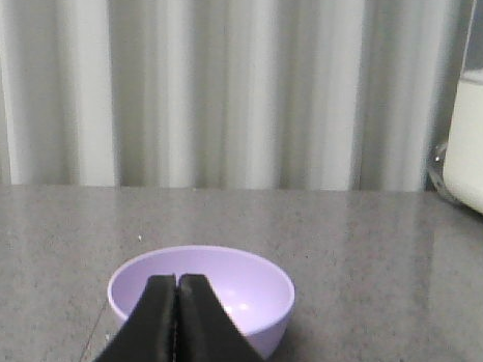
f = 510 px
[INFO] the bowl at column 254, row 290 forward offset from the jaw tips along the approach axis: 0.244 m
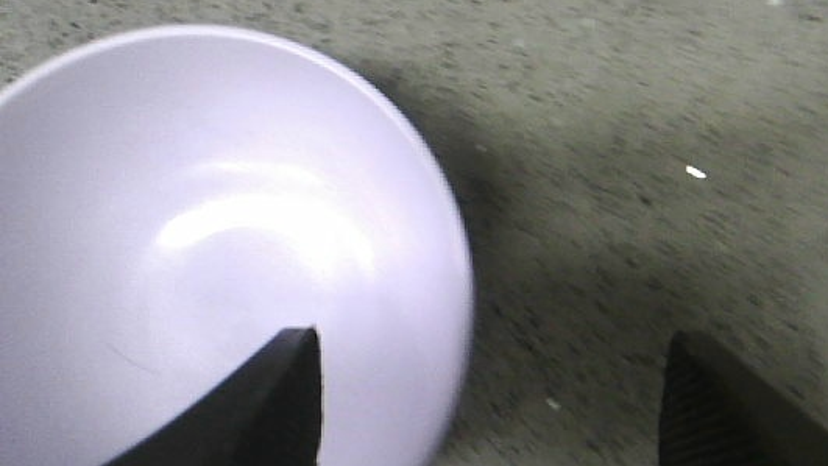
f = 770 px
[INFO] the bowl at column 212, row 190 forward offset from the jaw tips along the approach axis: 0.111 m
